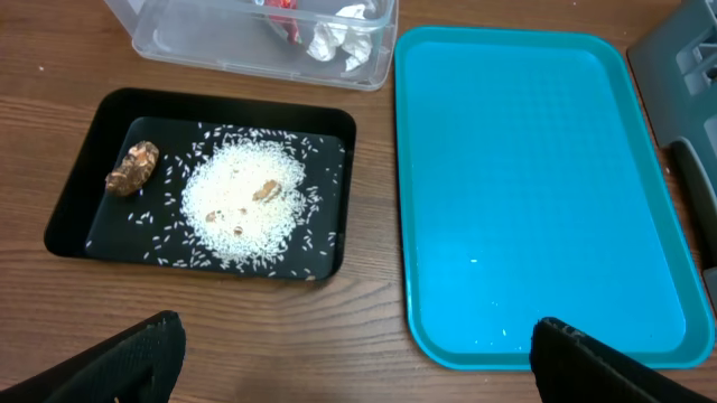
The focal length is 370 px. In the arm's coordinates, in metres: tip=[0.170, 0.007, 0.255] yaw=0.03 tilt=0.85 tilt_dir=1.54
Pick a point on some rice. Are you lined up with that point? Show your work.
Rice: at (241, 199)
Going straight down, the gripper lands at: (336, 346)
Offset right in the image ~ -0.104 m
Offset up in the image ~ 0.140 m
Image right, in the arm's axes = (cos(yaw), sin(yaw)) = (cos(0.03), sin(0.03)) = (1.000, 0.030)
Image up, in the arm's axes = (-sin(yaw), cos(yaw)) = (-0.030, 1.000)
Move = offset right * image right + offset up * image up = -0.104 * (1.000, 0.030) + 0.140 * (-0.030, 1.000) = (-0.108, 0.137) m
Goal = tip + move = (0.170, 0.007) + (-0.108, 0.137) = (0.062, 0.144) m
Length of the move = sqrt((-0.108)**2 + 0.137**2) = 0.174 m
Lined up (within 0.02 m)? 0.174 >= 0.02, so no
